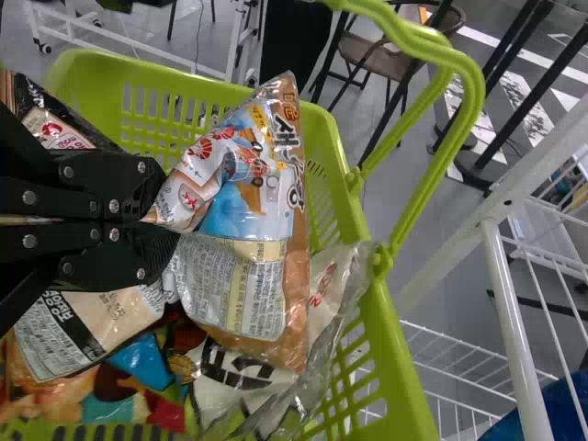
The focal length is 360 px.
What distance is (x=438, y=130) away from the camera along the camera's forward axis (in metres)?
2.27

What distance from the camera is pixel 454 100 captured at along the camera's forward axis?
103.17 inches

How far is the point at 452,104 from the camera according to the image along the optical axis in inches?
101.54

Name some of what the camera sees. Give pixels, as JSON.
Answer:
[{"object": "orange-edged snack bag", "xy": [253, 221]}]

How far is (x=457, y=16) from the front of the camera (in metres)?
1.62

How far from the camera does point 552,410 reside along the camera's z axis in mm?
284

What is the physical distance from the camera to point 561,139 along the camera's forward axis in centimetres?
21.6

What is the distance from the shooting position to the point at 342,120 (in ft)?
6.71

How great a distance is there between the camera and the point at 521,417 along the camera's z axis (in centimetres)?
17.5

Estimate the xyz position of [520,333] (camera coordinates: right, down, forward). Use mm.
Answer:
(125, 65, 202)
